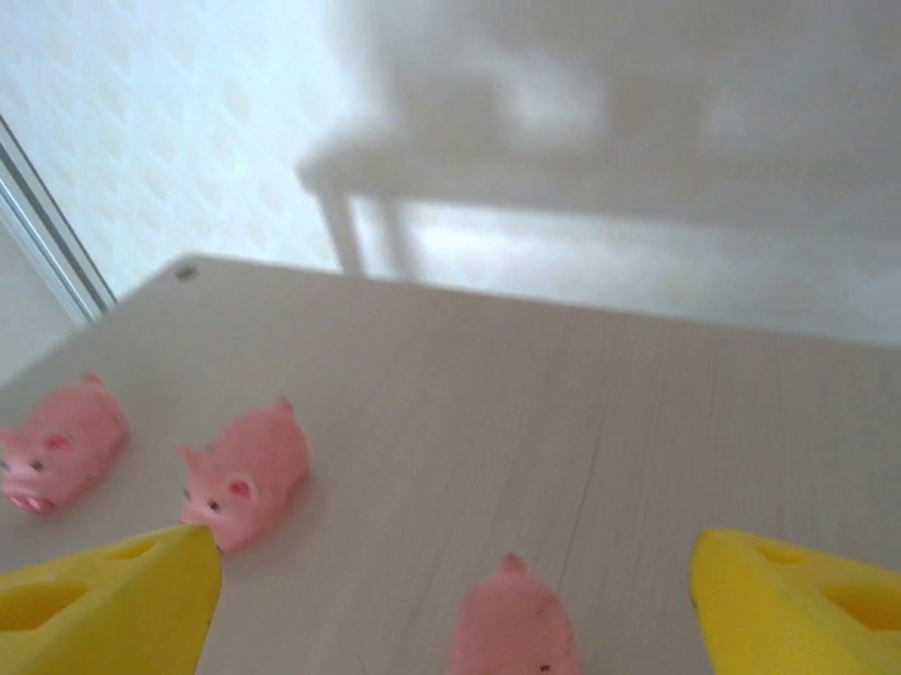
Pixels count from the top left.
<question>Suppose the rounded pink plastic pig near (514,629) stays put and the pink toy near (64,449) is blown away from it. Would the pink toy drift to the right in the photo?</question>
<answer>No</answer>
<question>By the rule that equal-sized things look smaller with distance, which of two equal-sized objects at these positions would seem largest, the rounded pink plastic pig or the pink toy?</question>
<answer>The rounded pink plastic pig</answer>
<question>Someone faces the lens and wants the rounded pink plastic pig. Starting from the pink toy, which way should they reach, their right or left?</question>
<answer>Left</answer>
